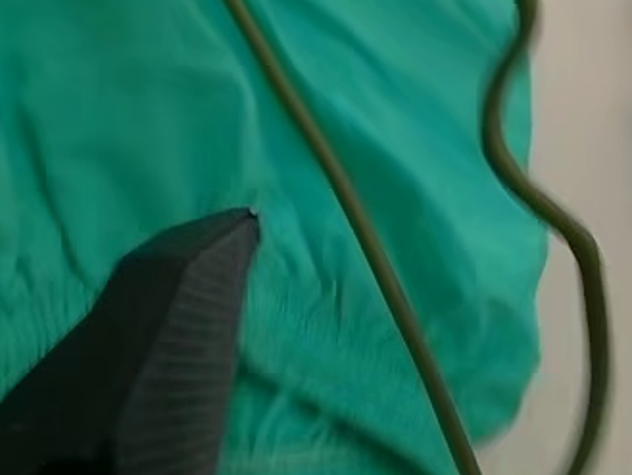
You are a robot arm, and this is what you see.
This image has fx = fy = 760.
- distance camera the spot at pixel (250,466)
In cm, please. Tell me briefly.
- I'd estimate 24.0 cm.
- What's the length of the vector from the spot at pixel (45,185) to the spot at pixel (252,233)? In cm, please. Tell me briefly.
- Around 12.3 cm.
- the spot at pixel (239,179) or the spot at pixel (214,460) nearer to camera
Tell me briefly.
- It looks like the spot at pixel (214,460) is nearer.
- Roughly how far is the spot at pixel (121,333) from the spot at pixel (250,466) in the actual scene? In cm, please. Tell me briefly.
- 17.8 cm or so.
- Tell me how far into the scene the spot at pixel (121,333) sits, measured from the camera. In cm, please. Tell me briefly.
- The depth is 7.3 cm.
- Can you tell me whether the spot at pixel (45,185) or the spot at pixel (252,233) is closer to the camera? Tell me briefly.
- Looks like the spot at pixel (252,233).
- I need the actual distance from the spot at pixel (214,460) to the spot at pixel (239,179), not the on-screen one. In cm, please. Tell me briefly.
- Straight line: 15.8 cm.
